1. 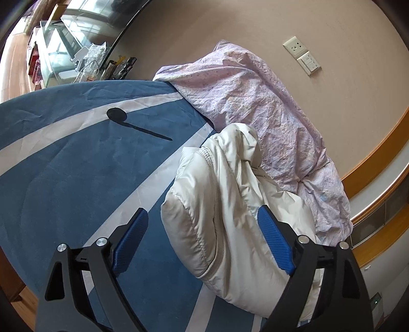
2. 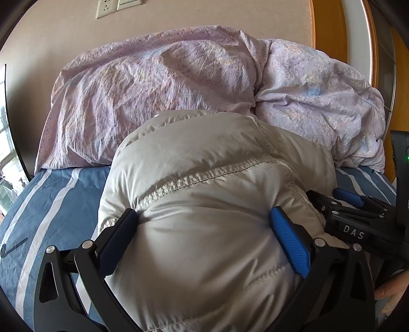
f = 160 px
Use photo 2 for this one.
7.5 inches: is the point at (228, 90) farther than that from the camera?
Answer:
Yes
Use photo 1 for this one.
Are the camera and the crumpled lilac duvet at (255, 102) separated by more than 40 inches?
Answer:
No
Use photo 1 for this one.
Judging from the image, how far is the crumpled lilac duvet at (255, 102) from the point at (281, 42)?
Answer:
14.3 inches
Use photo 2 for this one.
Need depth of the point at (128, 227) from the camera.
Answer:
3.7 inches
